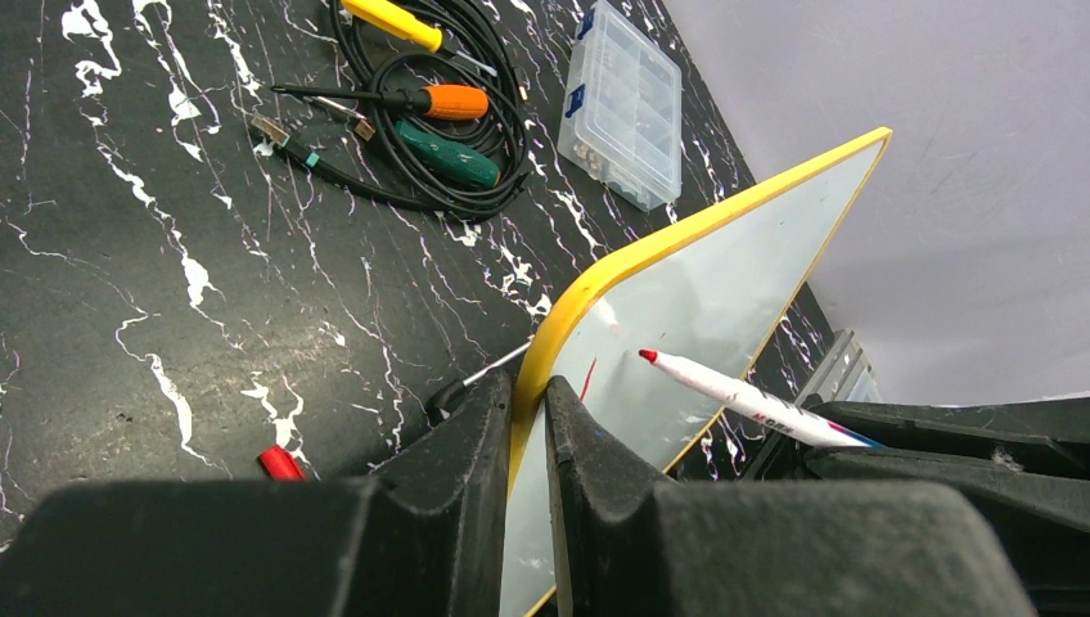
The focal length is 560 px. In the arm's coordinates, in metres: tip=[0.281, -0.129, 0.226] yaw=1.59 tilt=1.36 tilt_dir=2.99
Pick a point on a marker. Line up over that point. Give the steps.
Marker: at (743, 399)
Where the gripper would land: (526, 380)
Error right in the picture ≈ 0.073 m
Error up in the picture ≈ 0.003 m
Picture right, in the arm's axes = (cos(yaw), sin(yaw)) = (cos(1.59), sin(1.59)) = (-0.019, 1.000)
Picture up, in the arm's axes = (-sin(yaw), cos(yaw)) = (-1.000, -0.019)
Move = error right · picture right + error up · picture up = 0.073 · (-0.019, 1.000) + 0.003 · (-1.000, -0.019) = (-0.004, 0.073) m
Goal = tip + move = (0.281, -0.129) + (-0.004, 0.073) = (0.277, -0.056) m
Length of the move = √((-0.004)² + 0.073²) = 0.073 m
Lined up to begin with (within 0.02 m)? 0.073 ≥ 0.02, so no
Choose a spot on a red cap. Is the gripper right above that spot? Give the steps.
Red cap: at (274, 459)
Where the gripper would land: (526, 380)
Error right in the picture ≈ -0.009 m
Error up in the picture ≈ 0.004 m
Picture right, in the arm's axes = (cos(yaw), sin(yaw)) = (cos(1.59), sin(1.59)) = (-0.019, 1.000)
Picture up, in the arm's axes = (-sin(yaw), cos(yaw)) = (-1.000, -0.019)
Move = error right · picture right + error up · picture up = -0.009 · (-0.019, 1.000) + 0.004 · (-1.000, -0.019) = (-0.004, -0.009) m
Goal = tip + move = (0.281, -0.129) + (-0.004, -0.009) = (0.277, -0.138) m
Length of the move = √((-0.004)² + (-0.009)²) = 0.010 m
Lined up (within 0.02 m)? 0.010 < 0.02, so yes
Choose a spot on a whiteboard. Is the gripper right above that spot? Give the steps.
Whiteboard: at (690, 292)
Where the gripper would land: (526, 380)
Error right in the picture ≈ 0.065 m
Error up in the picture ≈ 0.042 m
Picture right, in the arm's axes = (cos(yaw), sin(yaw)) = (cos(1.59), sin(1.59)) = (-0.019, 1.000)
Picture up, in the arm's axes = (-sin(yaw), cos(yaw)) = (-1.000, -0.019)
Move = error right · picture right + error up · picture up = 0.065 · (-0.019, 1.000) + 0.042 · (-1.000, -0.019) = (-0.043, 0.064) m
Goal = tip + move = (0.281, -0.129) + (-0.043, 0.064) = (0.238, -0.065) m
Length of the move = √((-0.043)² + 0.064²) = 0.077 m
Lined up (within 0.02 m)? 0.077 ≥ 0.02, so no
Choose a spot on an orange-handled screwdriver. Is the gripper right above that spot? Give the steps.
Orange-handled screwdriver: at (451, 102)
Where the gripper would land: (526, 380)
Error right in the picture ≈ 0.064 m (as if seen from straight overhead; perspective puts the point's pixel left of the landing spot)
Error up in the picture ≈ 0.279 m
Picture right, in the arm's axes = (cos(yaw), sin(yaw)) = (cos(1.59), sin(1.59)) = (-0.019, 1.000)
Picture up, in the arm's axes = (-sin(yaw), cos(yaw)) = (-1.000, -0.019)
Move = error right · picture right + error up · picture up = 0.064 · (-0.019, 1.000) + 0.279 · (-1.000, -0.019) = (-0.280, 0.059) m
Goal = tip + move = (0.281, -0.129) + (-0.280, 0.059) = (0.001, -0.070) m
Length of the move = √((-0.280)² + 0.059²) = 0.286 m
Lined up (within 0.02 m)? 0.286 ≥ 0.02, so no
